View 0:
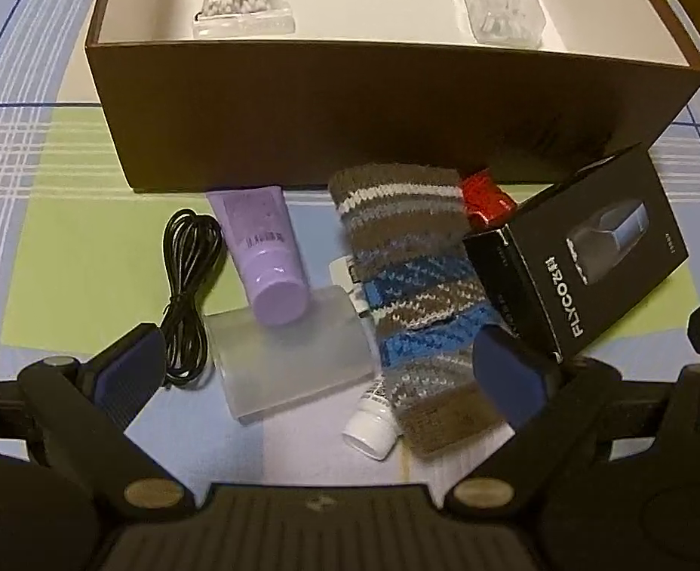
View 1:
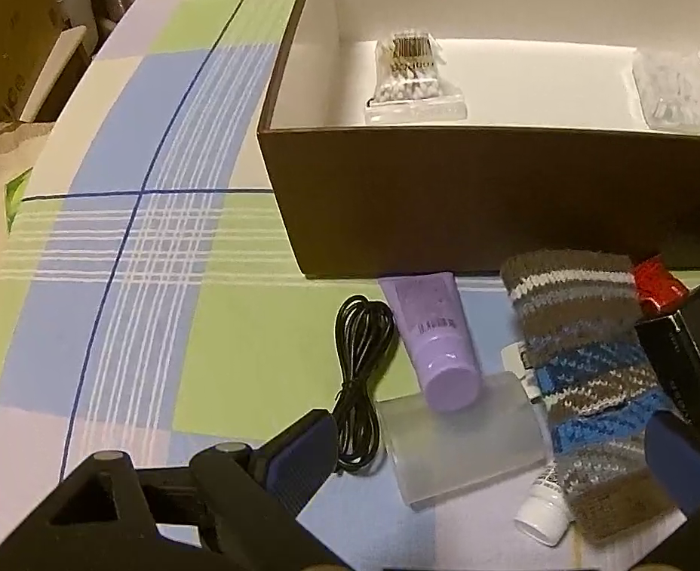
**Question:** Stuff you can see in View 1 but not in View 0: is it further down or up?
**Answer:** up

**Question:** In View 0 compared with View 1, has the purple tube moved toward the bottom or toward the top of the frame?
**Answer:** toward the top

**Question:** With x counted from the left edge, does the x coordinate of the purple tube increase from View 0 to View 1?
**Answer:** yes

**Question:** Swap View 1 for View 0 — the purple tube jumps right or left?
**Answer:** left

